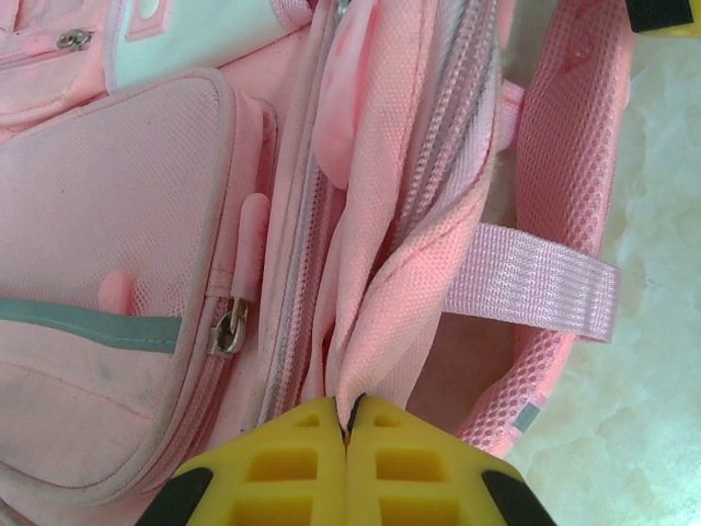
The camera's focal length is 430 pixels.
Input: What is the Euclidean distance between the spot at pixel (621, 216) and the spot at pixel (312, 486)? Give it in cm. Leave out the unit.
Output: 21.0
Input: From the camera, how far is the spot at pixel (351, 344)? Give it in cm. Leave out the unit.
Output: 8.6
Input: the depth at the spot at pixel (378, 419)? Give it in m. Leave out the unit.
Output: 0.081
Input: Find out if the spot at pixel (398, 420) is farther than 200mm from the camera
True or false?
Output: false
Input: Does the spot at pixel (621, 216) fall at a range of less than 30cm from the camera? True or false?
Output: true
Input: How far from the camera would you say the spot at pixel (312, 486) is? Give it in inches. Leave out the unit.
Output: 2.4
